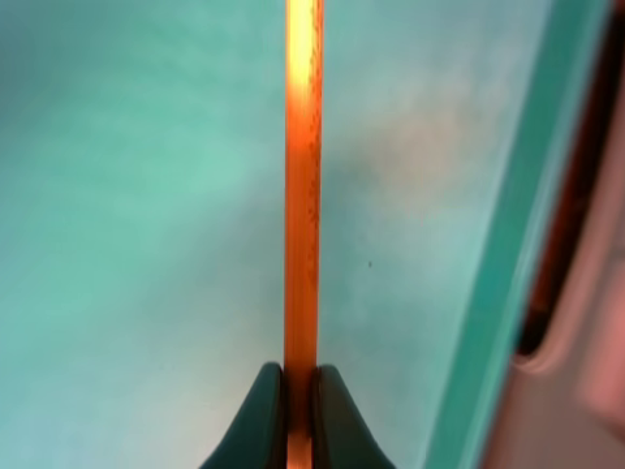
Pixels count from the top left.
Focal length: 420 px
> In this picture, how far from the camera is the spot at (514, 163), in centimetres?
~17.7 centimetres.
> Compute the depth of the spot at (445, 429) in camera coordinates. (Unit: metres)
~0.184 metres.
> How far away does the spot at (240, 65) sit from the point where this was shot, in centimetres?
~18.3 centimetres.
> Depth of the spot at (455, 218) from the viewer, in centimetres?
~18.2 centimetres.
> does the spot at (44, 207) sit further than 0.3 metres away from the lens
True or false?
False.
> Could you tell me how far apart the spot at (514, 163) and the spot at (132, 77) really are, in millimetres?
~171 millimetres.
